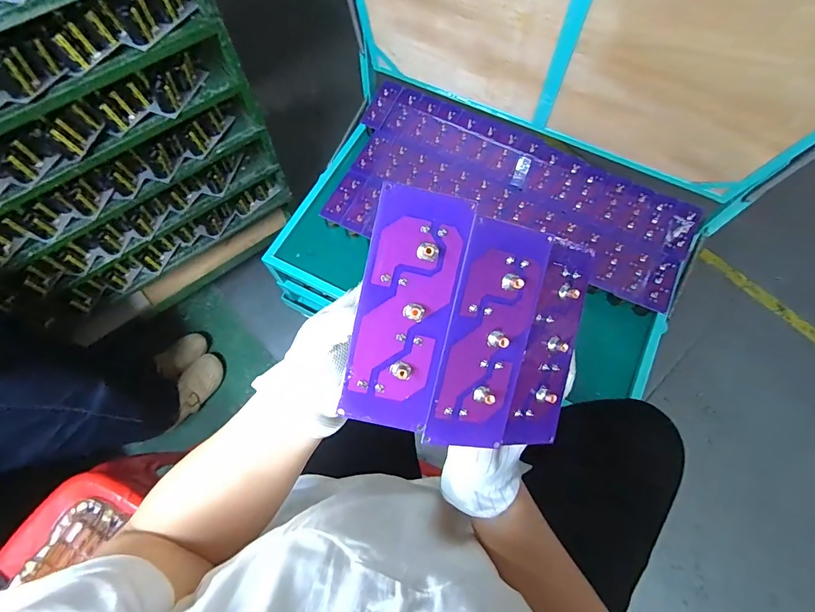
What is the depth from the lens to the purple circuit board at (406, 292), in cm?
24.0
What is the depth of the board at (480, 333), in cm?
24.8
